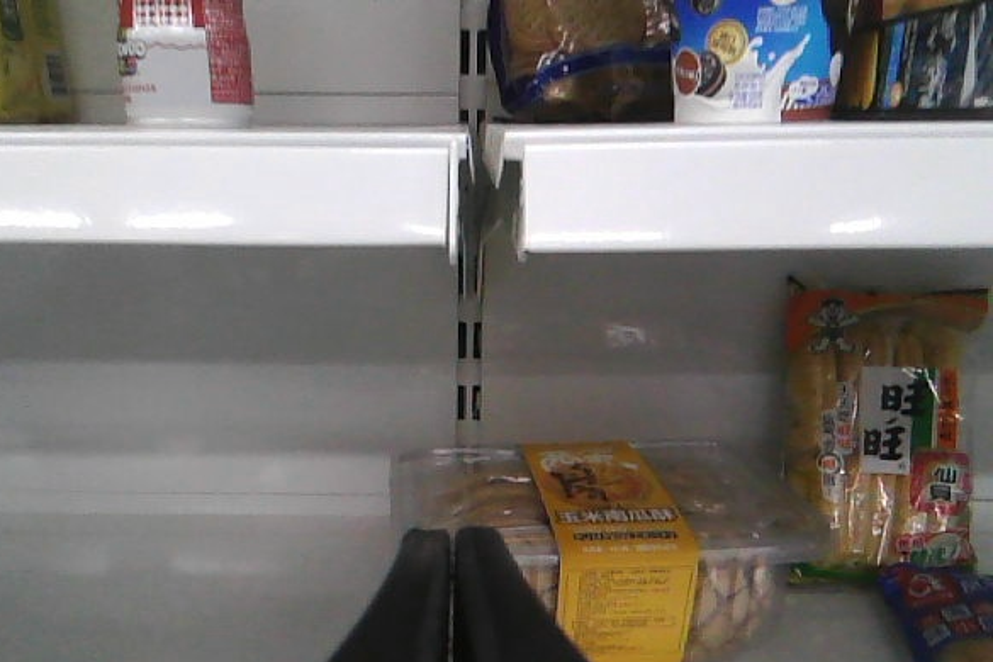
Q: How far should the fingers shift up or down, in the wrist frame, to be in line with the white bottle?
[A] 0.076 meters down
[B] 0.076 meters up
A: B
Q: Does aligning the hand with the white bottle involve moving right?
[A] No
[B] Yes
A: A
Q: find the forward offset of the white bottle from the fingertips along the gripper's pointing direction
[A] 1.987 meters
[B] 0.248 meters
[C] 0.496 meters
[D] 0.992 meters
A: B
